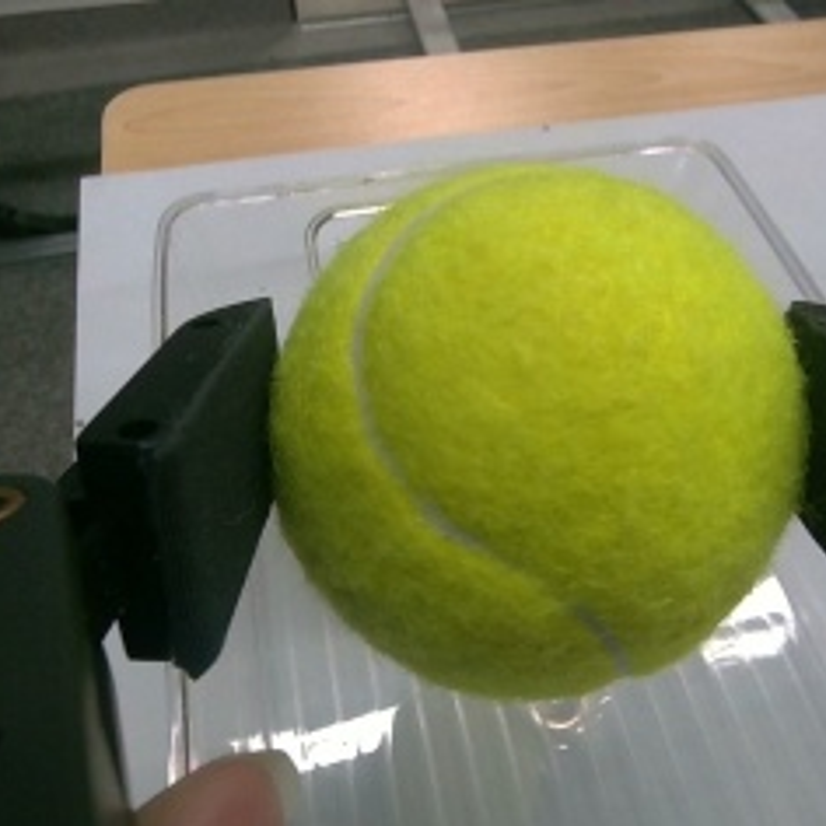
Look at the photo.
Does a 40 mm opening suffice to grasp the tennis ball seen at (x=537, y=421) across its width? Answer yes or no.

No.

